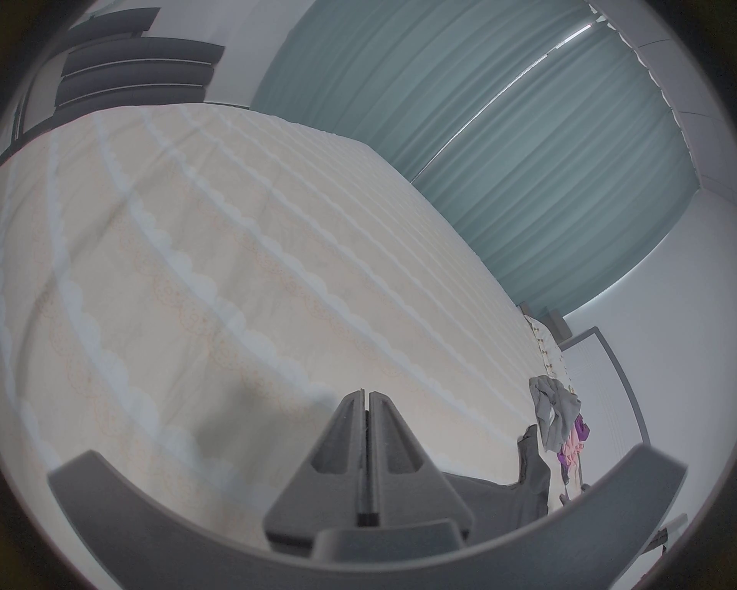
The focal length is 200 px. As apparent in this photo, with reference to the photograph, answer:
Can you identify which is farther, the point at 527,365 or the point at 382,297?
the point at 527,365

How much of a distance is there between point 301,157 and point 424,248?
33.2cm

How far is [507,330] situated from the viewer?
1.965 ft

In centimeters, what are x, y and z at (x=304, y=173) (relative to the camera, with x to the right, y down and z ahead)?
(-10.9, -20.9, 30.0)

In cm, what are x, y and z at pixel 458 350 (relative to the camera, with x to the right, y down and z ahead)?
(14.2, 8.6, 29.3)

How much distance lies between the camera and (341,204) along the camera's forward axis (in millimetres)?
313

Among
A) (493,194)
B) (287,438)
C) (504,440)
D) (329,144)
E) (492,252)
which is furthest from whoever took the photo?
(492,252)

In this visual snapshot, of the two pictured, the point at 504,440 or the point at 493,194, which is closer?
the point at 504,440

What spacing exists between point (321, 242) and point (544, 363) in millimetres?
1291

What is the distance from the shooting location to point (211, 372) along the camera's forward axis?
3.70 inches

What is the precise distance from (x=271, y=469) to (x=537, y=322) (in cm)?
165.8

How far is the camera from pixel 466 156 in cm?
109.0

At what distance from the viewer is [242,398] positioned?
9.8 cm

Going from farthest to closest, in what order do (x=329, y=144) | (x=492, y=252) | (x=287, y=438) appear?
(x=492, y=252) → (x=329, y=144) → (x=287, y=438)

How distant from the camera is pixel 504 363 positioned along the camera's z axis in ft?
1.341

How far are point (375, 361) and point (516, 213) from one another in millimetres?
1569

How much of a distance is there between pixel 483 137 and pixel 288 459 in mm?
1659

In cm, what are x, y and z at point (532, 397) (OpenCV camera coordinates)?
(47.9, 29.9, 44.0)

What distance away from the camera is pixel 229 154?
0.204 m

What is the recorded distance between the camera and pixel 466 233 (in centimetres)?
134.6

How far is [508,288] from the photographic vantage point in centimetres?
145.3

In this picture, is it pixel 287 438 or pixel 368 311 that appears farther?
pixel 368 311

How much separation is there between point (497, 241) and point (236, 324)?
163.3 centimetres
